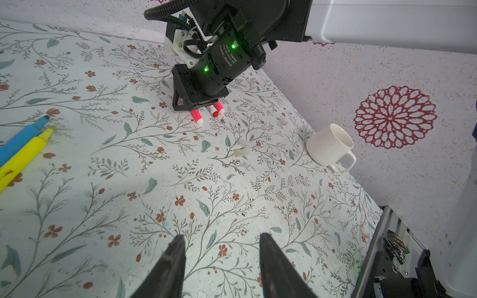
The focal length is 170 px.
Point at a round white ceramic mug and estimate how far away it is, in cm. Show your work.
Pixel: (329, 144)
Edges: (318, 163), (349, 136)
Size in pixels = √((349 − 318)² + (163 − 136)²) = 41 px
Real size ≈ 11.2 cm
Depth = focal length × real size / size in pixels = 170 × 11.2 / 41 = 46.4 cm
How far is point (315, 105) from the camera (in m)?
0.64
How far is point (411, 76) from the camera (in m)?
0.45
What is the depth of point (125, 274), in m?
0.19
